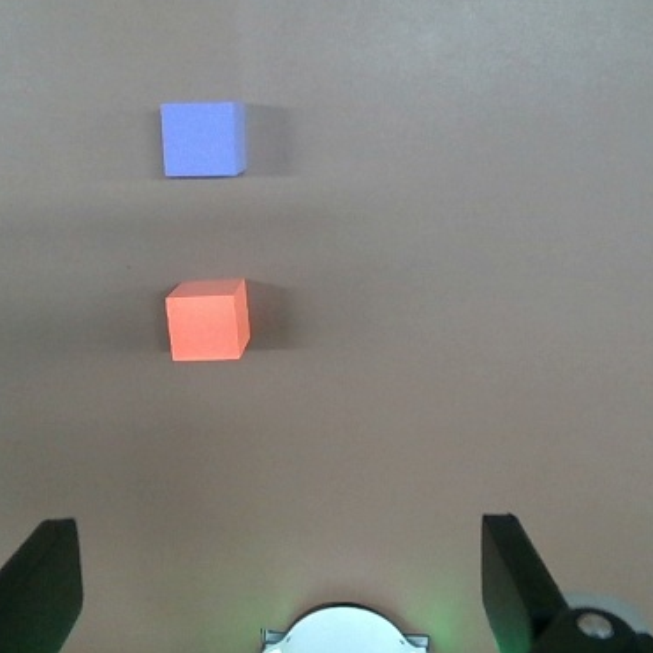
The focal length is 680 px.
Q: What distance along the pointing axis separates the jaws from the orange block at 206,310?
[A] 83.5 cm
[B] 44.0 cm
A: [B]
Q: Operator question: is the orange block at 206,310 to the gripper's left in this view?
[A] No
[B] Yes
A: [B]
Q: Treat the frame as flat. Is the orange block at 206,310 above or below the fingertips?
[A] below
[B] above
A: [B]
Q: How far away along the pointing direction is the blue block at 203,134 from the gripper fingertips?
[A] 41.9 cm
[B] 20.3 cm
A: [A]
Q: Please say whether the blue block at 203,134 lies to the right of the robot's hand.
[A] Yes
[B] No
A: [B]
